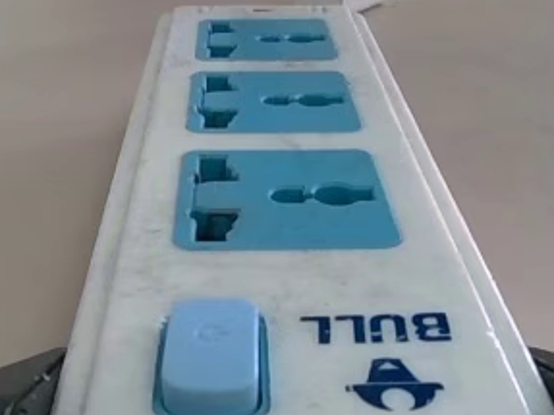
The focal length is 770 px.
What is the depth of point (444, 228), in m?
0.11
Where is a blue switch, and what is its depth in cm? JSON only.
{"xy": [211, 379], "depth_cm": 8.2}
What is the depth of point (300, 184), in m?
0.12
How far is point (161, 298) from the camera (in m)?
0.10
